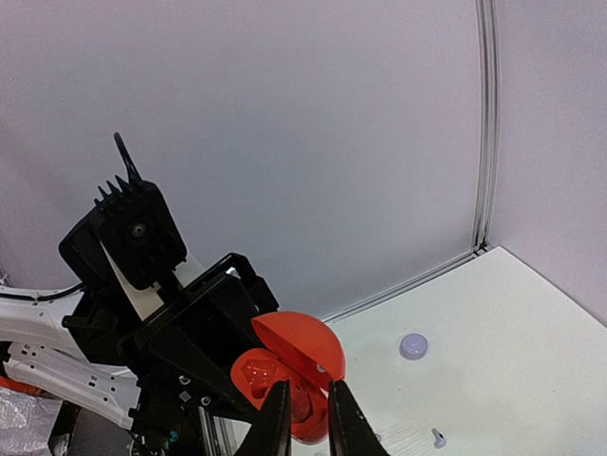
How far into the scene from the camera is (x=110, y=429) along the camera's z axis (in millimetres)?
443

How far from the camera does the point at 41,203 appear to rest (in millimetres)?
397

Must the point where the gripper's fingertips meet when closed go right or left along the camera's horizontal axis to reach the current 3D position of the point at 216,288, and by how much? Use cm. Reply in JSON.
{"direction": "left", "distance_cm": 5.0}

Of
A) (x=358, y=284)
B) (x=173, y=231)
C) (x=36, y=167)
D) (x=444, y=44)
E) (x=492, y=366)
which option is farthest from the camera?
(x=358, y=284)

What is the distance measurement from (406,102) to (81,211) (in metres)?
0.58

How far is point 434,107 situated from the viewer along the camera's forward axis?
55.3 centimetres

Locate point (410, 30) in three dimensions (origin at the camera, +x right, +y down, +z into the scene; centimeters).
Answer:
(18.2, -33.7, 46.8)

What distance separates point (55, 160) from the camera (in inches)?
14.95

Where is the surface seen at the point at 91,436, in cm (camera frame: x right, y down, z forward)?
(-40.3, 39.6, 42.9)

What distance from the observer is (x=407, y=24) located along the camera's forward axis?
46.1cm

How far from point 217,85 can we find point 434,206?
49.6 cm

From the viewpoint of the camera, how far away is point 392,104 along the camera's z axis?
0.52 m

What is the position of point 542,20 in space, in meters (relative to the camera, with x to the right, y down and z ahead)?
(0.416, -0.361, 0.379)

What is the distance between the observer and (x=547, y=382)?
0.39 meters

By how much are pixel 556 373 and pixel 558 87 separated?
493 millimetres

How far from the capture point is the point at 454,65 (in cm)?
52.3

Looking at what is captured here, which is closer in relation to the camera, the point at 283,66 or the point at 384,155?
the point at 283,66

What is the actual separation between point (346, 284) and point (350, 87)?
39.2 centimetres

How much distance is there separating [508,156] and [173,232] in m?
0.69

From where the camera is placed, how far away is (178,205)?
483 millimetres

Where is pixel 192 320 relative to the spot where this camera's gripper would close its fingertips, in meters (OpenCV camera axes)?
(-0.064, -0.001, 0.075)

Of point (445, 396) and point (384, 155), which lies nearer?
point (445, 396)

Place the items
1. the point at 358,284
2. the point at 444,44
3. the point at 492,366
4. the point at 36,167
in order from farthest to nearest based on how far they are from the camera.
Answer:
the point at 358,284 > the point at 444,44 > the point at 492,366 > the point at 36,167

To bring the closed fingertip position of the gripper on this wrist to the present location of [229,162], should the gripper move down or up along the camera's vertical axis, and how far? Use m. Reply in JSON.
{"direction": "up", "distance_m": 0.150}

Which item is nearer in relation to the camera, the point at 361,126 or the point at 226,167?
the point at 226,167

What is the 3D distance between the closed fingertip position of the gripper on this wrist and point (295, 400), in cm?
1.0

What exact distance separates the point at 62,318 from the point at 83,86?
31.6 cm
